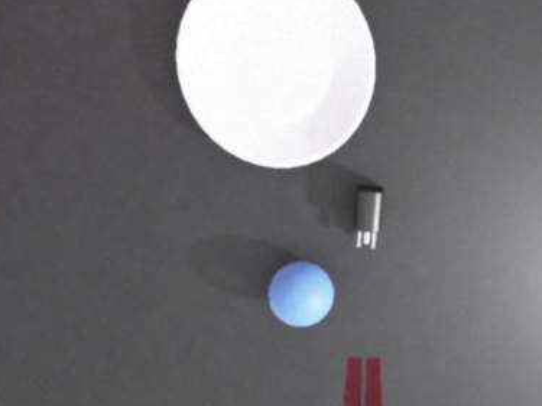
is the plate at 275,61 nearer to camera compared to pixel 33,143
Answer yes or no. Yes.
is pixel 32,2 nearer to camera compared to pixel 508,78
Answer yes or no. No.
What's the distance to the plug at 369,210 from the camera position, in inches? 14.8 inches.
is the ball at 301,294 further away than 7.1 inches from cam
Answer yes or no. Yes.
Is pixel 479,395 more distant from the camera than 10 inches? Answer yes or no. Yes.
